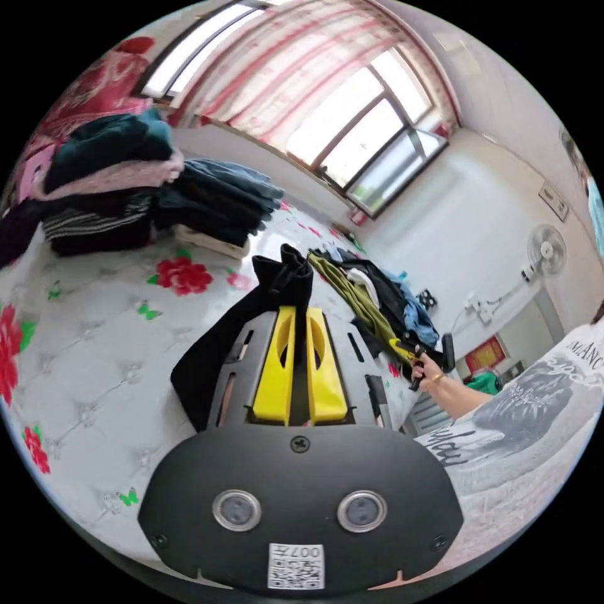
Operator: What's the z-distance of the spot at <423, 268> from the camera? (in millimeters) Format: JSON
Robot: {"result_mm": 1664}
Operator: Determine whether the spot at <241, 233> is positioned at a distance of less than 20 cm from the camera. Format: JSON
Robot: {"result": false}
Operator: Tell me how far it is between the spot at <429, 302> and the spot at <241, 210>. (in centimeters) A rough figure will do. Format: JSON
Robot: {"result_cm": 190}
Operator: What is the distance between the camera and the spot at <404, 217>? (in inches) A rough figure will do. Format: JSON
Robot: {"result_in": 69}
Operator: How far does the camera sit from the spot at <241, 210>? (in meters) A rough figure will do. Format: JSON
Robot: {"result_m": 0.40}
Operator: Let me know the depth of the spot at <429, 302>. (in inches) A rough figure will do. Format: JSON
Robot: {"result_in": 62}
